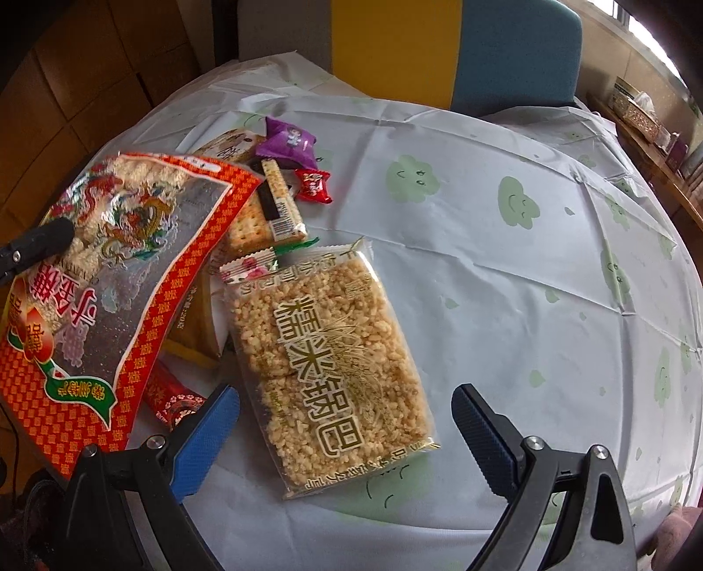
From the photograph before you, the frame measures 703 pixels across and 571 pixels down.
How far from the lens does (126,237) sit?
101mm

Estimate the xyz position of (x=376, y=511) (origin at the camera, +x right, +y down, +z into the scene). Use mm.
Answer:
(16, 103, 107)

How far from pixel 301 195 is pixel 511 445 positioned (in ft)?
0.64

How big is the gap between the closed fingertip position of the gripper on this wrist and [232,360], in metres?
0.07

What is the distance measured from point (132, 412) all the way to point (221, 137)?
26.5 cm

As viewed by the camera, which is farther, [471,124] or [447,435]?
[471,124]

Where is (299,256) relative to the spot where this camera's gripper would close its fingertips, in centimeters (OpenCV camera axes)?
(-2.9, -6.7, 3.3)

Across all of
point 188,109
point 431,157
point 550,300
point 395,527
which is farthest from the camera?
point 188,109

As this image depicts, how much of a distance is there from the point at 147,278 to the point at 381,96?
832 mm

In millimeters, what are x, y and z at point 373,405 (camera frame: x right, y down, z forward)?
(12, 42, 108)

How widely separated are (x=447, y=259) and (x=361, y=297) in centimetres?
8.2

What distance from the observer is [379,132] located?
23.2 cm

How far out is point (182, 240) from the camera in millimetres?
109

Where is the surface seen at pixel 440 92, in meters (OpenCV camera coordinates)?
(0.272, -0.614, 0.560)

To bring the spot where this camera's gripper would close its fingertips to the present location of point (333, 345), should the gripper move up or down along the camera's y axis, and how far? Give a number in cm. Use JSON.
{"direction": "up", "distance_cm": 2.0}

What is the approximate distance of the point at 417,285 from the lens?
161mm

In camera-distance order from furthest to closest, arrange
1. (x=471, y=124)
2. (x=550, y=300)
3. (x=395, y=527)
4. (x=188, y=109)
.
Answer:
(x=188, y=109) > (x=471, y=124) > (x=550, y=300) > (x=395, y=527)

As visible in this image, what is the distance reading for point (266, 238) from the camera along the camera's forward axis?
151mm

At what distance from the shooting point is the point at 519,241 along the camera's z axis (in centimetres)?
17.3

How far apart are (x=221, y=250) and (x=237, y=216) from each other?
25 millimetres

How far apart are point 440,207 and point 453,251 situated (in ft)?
0.14

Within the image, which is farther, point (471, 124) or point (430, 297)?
point (471, 124)

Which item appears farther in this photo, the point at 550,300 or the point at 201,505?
the point at 550,300

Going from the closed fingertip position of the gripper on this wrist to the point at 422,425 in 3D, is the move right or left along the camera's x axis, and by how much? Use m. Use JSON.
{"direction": "right", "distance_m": 0.032}

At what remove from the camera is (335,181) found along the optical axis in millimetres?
204

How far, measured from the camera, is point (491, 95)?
501mm

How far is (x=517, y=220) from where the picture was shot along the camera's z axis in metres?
0.18
